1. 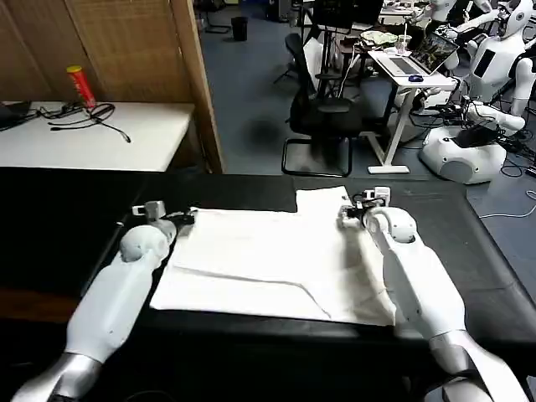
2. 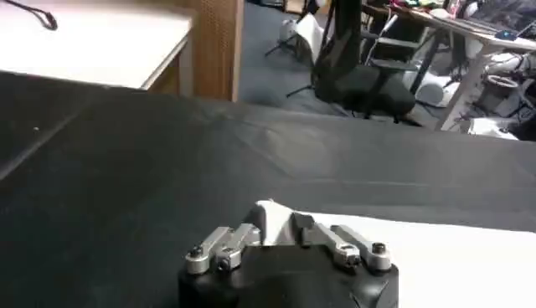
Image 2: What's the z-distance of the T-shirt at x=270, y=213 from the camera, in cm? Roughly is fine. 22 centimetres.
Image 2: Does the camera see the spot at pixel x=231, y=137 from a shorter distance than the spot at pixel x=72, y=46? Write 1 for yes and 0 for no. 1
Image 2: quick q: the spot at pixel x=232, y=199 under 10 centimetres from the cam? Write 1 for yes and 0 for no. 0
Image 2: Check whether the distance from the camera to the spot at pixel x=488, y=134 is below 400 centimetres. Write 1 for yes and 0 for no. 1
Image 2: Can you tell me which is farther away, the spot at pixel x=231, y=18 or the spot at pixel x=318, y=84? The spot at pixel x=318, y=84.
